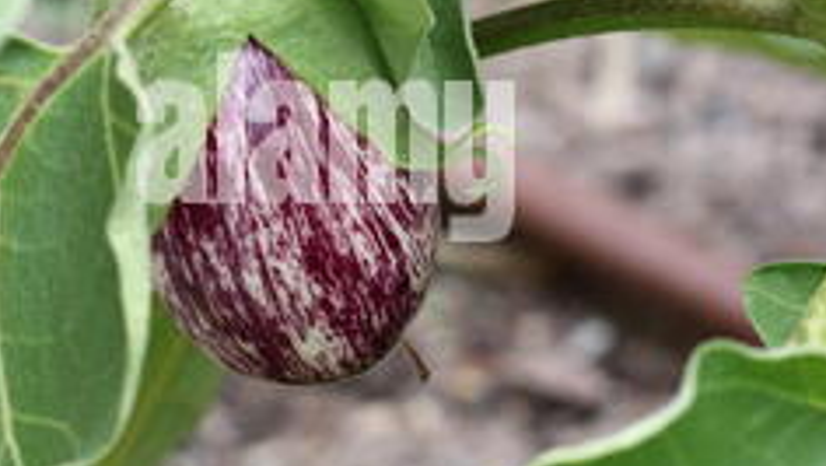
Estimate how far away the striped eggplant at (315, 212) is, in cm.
80.2
